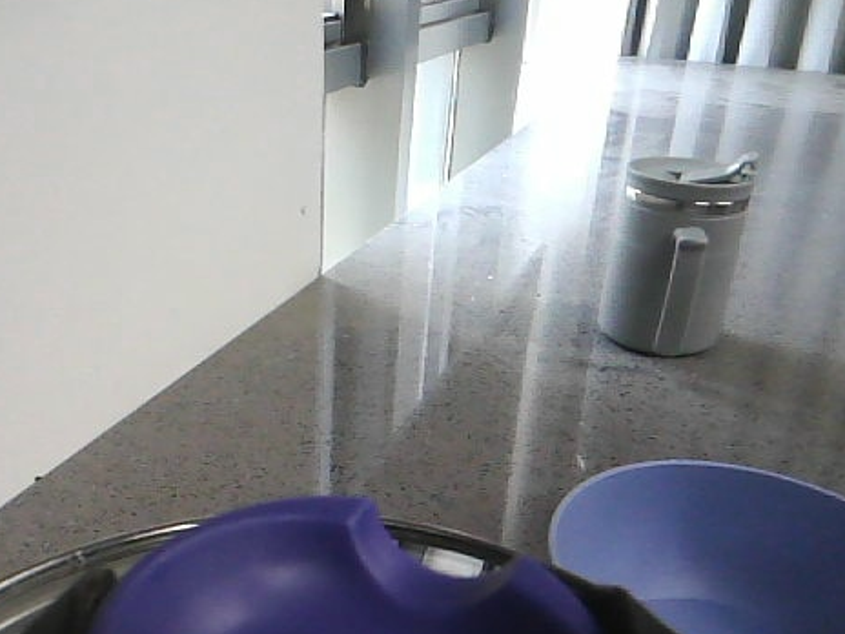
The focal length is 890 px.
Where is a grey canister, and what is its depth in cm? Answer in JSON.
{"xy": [685, 210], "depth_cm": 59.4}
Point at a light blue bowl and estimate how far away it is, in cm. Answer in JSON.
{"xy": [798, 587], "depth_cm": 37.7}
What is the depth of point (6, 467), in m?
0.441
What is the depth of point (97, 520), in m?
0.433
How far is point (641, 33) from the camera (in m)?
2.153
